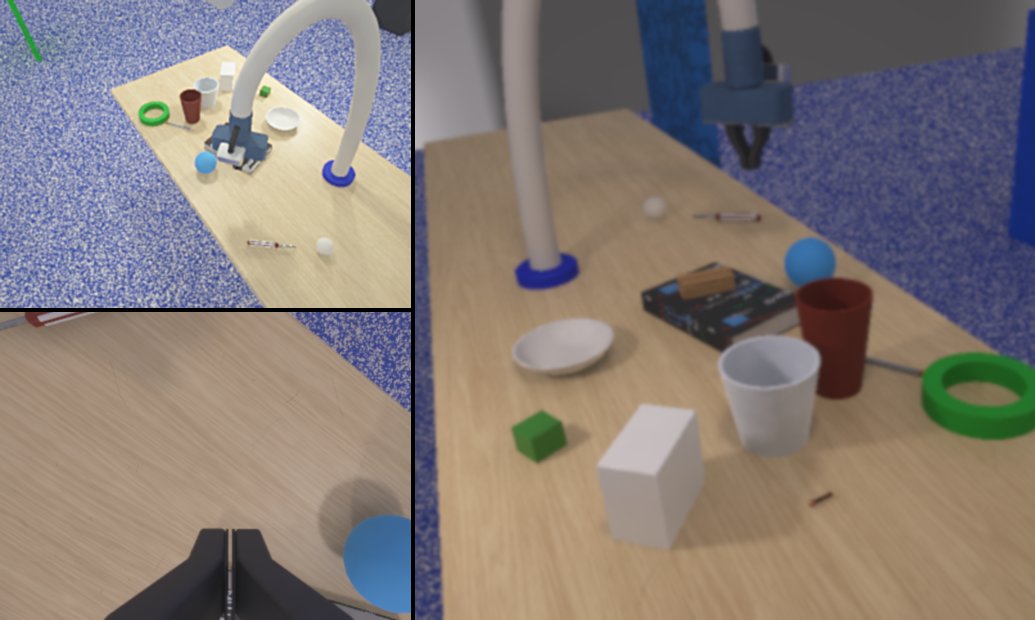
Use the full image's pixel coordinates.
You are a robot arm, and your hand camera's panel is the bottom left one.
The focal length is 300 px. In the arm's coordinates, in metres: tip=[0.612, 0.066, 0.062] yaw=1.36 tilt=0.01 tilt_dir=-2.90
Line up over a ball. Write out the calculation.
Ball: at (395, 563)
Spot straight below the gripper: (231, 465)
Error right in the picture: about 0.105 m
Error up in the picture: about -0.049 m
Picture right, in the arm's axes = (cos(yaw), sin(yaw)) = (cos(1.36), sin(1.36)) = (0.209, 0.978)
Picture up, in the arm's axes = (-sin(yaw), cos(yaw)) = (-0.978, 0.209)
Move = error right * picture right + error up * picture up = 0.105 * (0.209, 0.978) + (-0.049) * (-0.978, 0.209) = (0.070, 0.092) m
New position = tip + move = (0.612, 0.066) + (0.070, 0.092) = (0.682, 0.158) m
Distance to move = sqrt(0.070^2 + 0.092^2) = 0.116 m
Lined up before the move (within 0.02 m)? 0.116 >= 0.02, so no
